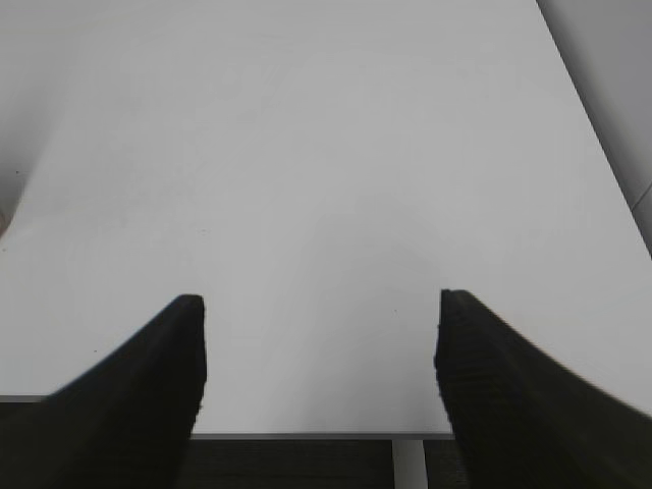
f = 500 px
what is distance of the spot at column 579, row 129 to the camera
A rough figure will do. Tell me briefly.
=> It's about 19 in away.
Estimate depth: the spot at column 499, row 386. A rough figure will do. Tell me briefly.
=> About 3 in from the camera.
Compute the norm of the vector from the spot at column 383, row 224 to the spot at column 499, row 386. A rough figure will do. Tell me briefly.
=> It comes to 14 in.
